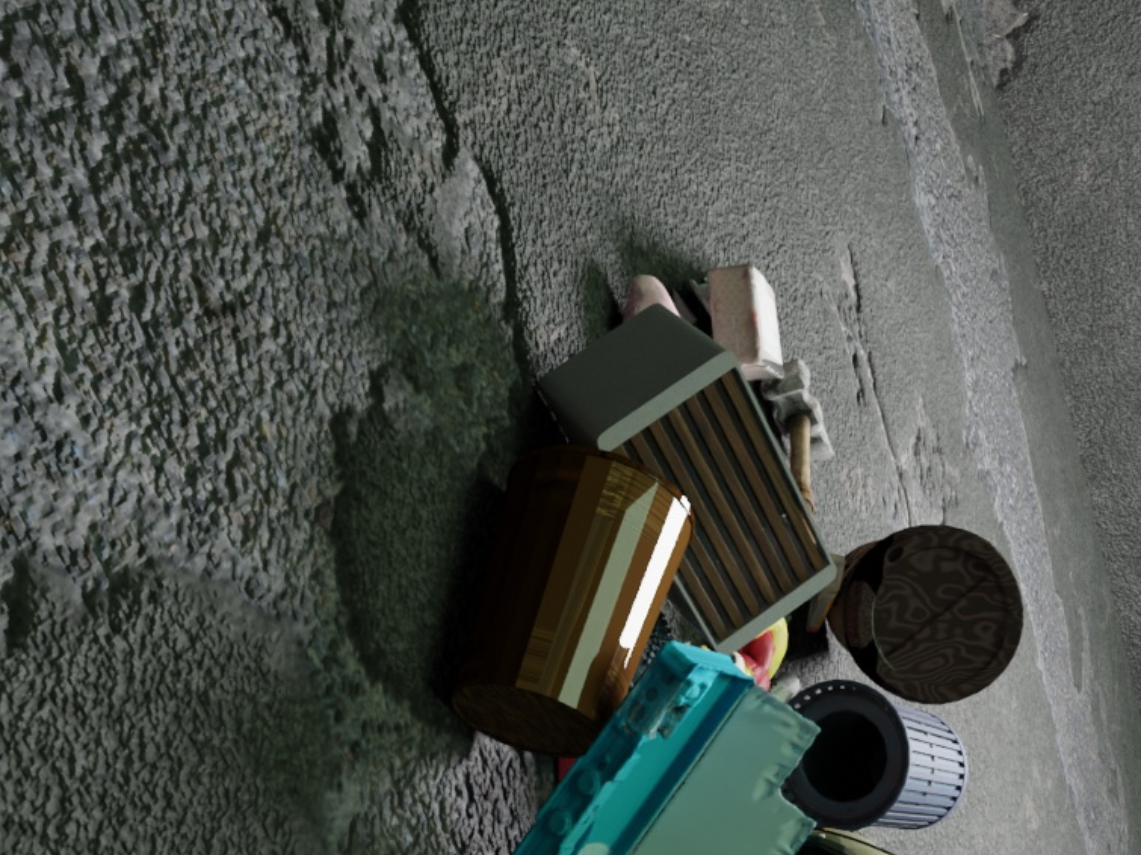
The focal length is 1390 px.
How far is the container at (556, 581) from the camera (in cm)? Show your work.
Edges: (613, 455), (525, 750)
Physical size parallel to the image plane ≈ 20.1 cm
Size in the image = sqrt((613 - 525)^2 + (750 - 455)^2) = 308 px
Depth = focal length * physical size / size in the image = 1390 * 20.1 / 308 = 90.7 cm
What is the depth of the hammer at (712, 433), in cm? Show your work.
Edges: (719, 269), (735, 626)
Physical size parallel to the image plane ≈ 33.2 cm
Size in the image = sqrt((735 - 719)^2 + (626 - 269)^2) = 357 px
Depth = focal length * physical size / size in the image = 1390 * 33.2 / 357 = 129.3 cm
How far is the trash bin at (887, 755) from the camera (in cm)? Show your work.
Edges: (786, 780), (966, 780)
Physical size parallel to the image plane ≈ 18.1 cm
Size in the image = 966 - 786 = 180 px
Depth = focal length * physical size / size in the image = 1390 * 18.1 / 180 = 139.8 cm
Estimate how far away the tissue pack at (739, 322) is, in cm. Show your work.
Edges: (726, 267), (764, 381)
Physical size parallel to the image plane ≈ 11.3 cm
Size in the image = sqrt((764 - 726)^2 + (381 - 267)^2) = 120 px
Depth = focal length * physical size / size in the image = 1390 * 11.3 / 120 = 130.9 cm
